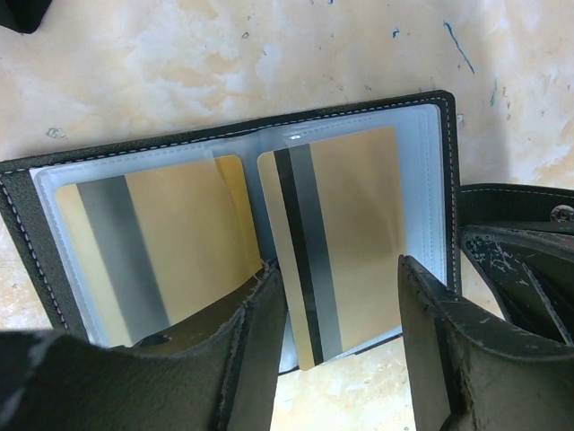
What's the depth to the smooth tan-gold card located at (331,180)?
Approx. 138 mm.
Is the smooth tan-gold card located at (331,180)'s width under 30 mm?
No.
